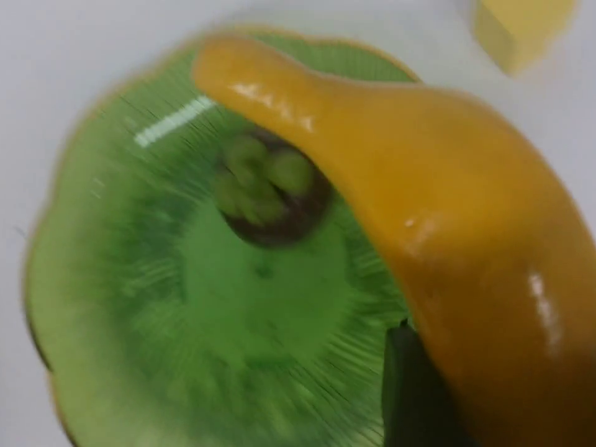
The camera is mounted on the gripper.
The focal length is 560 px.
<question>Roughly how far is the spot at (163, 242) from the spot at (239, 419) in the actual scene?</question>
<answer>The actual distance between the spot at (163, 242) and the spot at (239, 419) is close to 11.2 cm.</answer>
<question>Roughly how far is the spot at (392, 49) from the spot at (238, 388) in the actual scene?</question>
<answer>The actual distance between the spot at (392, 49) and the spot at (238, 388) is close to 21.3 cm.</answer>
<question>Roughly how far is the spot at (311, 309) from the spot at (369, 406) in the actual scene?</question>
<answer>The actual distance between the spot at (311, 309) and the spot at (369, 406) is close to 5.8 cm.</answer>
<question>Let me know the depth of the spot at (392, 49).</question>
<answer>Along the camera's viewing axis, the spot at (392, 49) is 33.5 cm out.</answer>
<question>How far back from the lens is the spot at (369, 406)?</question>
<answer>The spot at (369, 406) has a depth from the camera of 28.4 cm.</answer>
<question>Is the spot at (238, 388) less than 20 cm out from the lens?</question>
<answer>No.</answer>
